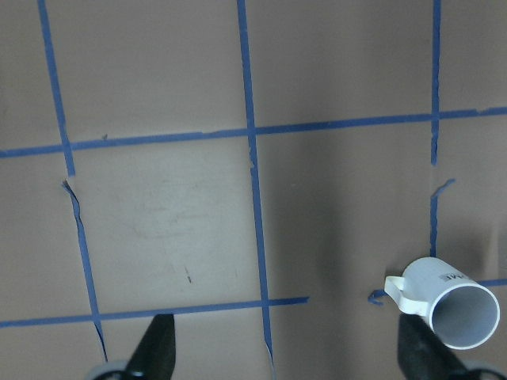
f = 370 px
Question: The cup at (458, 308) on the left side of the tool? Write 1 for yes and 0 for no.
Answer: 0

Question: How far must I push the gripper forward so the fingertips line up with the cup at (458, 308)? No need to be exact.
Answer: 0.31 m

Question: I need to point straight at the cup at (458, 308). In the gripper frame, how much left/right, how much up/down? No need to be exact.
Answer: 0.25 m to the right and 0.13 m down

